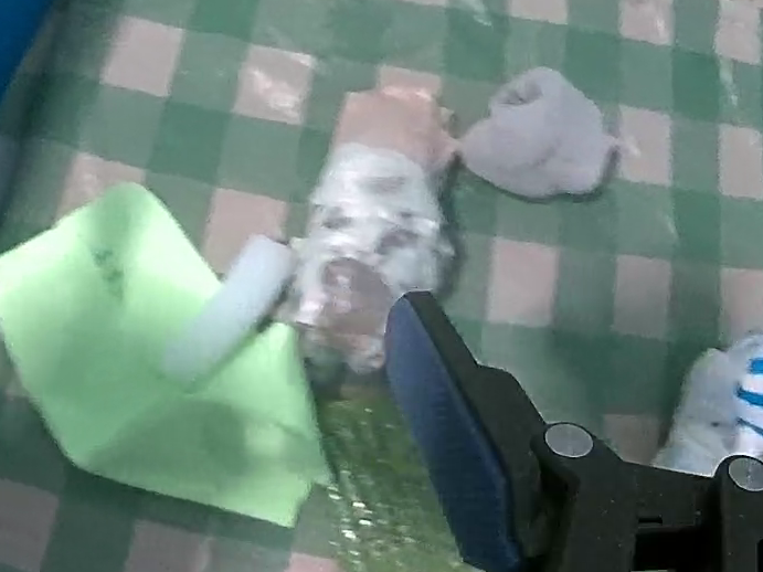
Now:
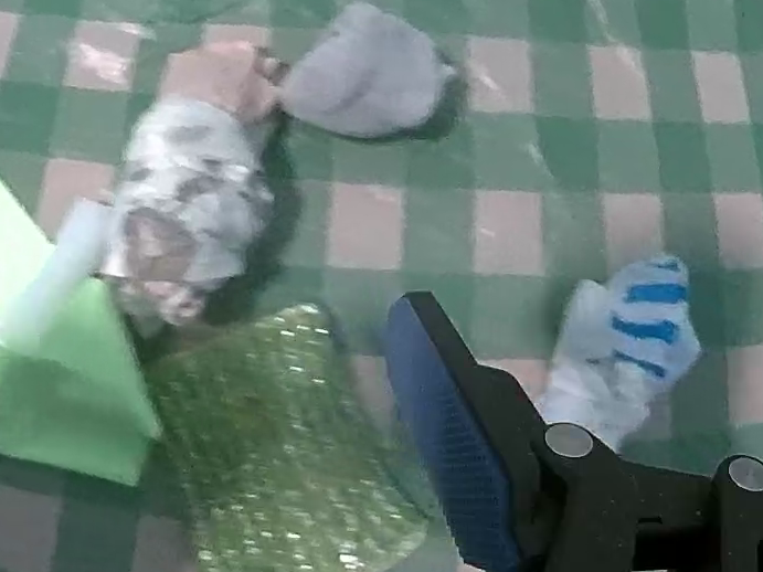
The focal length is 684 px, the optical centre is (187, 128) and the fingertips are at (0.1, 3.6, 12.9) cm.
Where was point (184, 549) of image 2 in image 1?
out of view
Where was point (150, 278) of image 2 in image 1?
[346, 330]
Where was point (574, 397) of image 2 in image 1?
[697, 456]
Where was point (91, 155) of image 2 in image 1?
[260, 188]
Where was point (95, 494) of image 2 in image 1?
[248, 533]
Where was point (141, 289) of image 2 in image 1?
[332, 339]
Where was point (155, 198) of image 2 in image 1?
[356, 249]
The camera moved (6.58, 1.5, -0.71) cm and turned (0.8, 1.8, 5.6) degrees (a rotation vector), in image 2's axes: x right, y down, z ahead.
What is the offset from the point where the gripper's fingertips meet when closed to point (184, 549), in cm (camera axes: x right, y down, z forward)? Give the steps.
In image 1: out of view, so can't triangulate
Estimated depth ≈ 21.7 cm
Right of the camera ≈ -0.1 cm
Down from the camera ≈ 15.5 cm
Offset = (right, down, depth) - fingertips = (-0.1, 15.5, 21.7) - (0.1, 3.6, 12.9) = (-0.2, 11.9, 8.8) cm
Between the fingers? no
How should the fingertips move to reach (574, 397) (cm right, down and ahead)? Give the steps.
In image 1: (697, 456)
Lens distortion: too large to triangulate
Estimated depth ≈ 19.1 cm
Right of the camera ≈ 13.1 cm
Down from the camera ≈ 9.1 cm
Offset = (right, down, depth) - fingertips = (13.1, 9.1, 19.1) - (0.1, 3.6, 12.9) = (13.0, 5.5, 6.2) cm
Between the fingers? no
